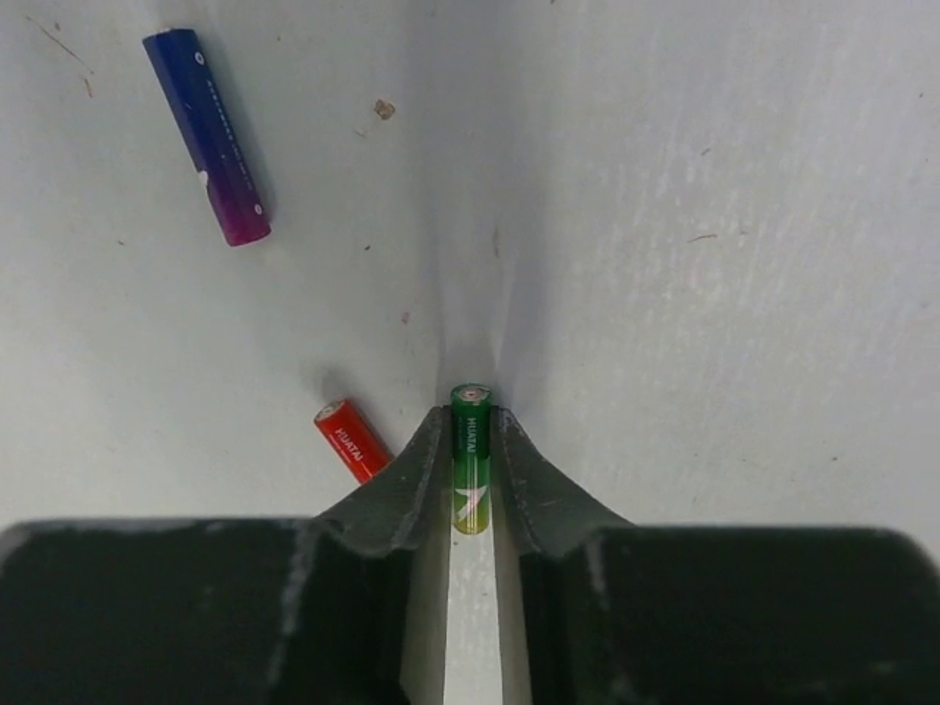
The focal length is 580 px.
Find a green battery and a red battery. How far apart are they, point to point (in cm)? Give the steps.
Green battery: pixel (472, 400), depth ≈ 14.1 cm
Red battery: pixel (347, 432), depth ≈ 14.9 cm
Offset in the image plane ≈ 3.4 cm
Depth offset = 14.9 - 14.1 = 0.8 cm
Distance = sqrt(offset in the image plane^2 + depth offset^2) = sqrt(3.4^2 + 0.8^2) = 3.5 cm
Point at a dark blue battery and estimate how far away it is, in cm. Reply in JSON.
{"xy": [174, 50], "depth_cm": 11.1}
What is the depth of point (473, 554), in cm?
17.3
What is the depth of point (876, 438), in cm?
14.2
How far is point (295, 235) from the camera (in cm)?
13.4
